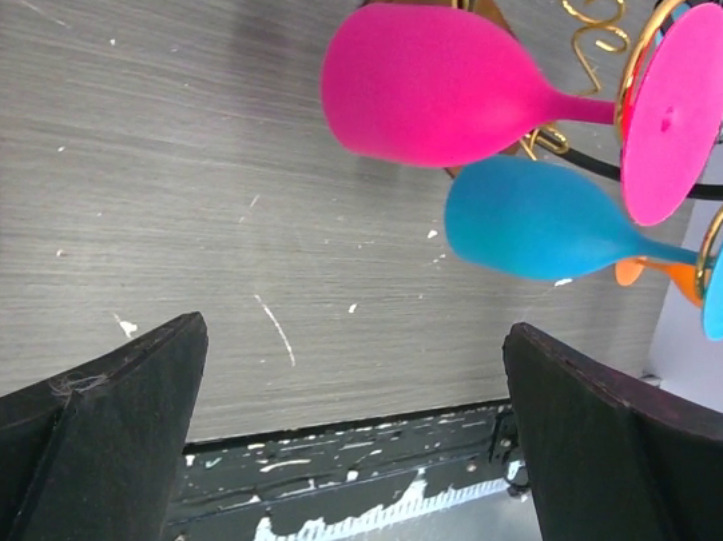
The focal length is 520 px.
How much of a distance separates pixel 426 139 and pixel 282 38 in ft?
0.62

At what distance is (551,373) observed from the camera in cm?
11.3

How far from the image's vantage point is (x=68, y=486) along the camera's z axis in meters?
0.08

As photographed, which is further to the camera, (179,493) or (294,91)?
(179,493)

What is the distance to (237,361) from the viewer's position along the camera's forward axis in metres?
0.43

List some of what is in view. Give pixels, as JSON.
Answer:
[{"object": "blue glass", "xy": [535, 217]}, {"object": "pink glass", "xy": [428, 83]}]

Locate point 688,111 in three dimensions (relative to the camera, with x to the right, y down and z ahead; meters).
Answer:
(0.121, -0.059, 0.191)

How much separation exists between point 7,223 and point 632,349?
80.1cm

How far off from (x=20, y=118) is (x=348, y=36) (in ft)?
0.66

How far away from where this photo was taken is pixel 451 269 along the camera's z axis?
0.53 metres

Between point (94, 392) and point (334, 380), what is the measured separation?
409 millimetres

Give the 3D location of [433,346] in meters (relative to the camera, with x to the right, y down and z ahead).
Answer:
(0.075, 0.079, 0.548)

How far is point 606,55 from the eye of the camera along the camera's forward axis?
57.7cm

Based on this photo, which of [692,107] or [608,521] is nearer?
[608,521]

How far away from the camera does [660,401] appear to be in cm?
8.8

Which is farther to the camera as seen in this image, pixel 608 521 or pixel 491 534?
pixel 491 534

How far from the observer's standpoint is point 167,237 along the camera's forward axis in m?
0.37

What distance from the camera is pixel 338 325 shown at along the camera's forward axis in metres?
0.47
